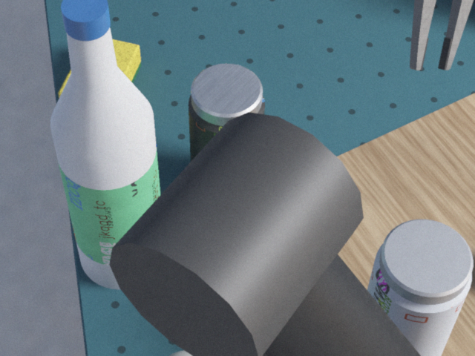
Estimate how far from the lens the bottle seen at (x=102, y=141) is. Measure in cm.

67.6

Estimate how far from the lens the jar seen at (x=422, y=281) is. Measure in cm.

66.9

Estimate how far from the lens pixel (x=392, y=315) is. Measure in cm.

69.6

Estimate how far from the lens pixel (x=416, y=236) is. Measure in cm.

69.1

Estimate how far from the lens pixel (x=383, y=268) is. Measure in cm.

68.0

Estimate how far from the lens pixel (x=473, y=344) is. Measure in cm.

80.6

